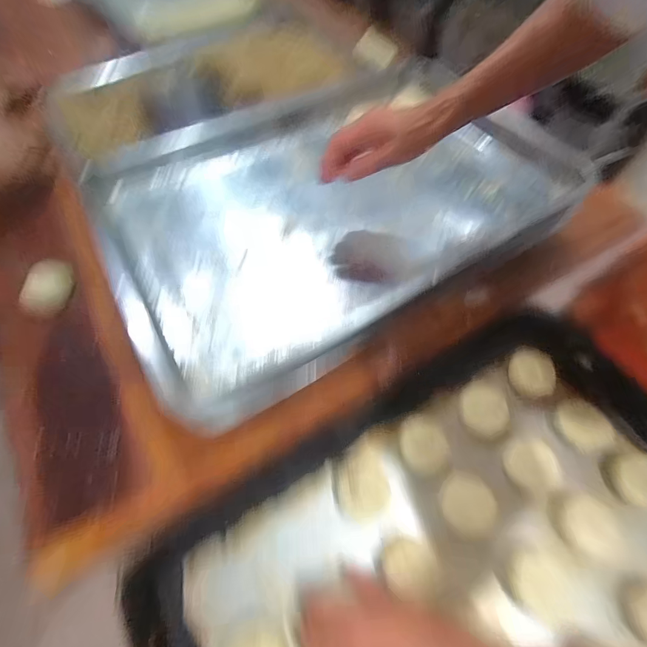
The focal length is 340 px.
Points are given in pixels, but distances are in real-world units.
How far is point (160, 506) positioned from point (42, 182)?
1.854ft

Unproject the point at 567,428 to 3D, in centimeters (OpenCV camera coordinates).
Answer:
(30.7, 13.2, 42.9)

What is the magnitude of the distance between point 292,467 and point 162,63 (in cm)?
86.1

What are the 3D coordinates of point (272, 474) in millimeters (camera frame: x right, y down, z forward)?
(-60, 177, 400)

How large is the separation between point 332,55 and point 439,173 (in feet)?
2.02

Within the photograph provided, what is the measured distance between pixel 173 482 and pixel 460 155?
1.995 ft

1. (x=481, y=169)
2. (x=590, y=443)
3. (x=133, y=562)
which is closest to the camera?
(x=133, y=562)

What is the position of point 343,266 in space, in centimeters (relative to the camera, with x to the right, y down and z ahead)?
(2.6, -7.3, 43.6)

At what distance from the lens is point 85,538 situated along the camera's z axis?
0.34m

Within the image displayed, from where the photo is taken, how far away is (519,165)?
0.52m

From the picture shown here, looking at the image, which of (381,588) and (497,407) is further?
(497,407)

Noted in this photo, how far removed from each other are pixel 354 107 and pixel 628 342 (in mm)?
541

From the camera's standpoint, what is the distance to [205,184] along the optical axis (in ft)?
1.69

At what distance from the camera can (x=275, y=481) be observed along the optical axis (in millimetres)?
399

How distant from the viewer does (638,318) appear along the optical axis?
0.43 meters

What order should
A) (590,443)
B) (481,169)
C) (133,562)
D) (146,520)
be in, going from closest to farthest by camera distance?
(133,562), (146,520), (590,443), (481,169)

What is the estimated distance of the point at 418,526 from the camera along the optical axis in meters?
0.37

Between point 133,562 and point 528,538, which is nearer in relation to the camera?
point 133,562

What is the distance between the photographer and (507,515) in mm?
397

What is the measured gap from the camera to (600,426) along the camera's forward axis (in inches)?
16.60

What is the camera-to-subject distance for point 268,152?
1.779 ft

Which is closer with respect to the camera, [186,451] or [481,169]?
[186,451]
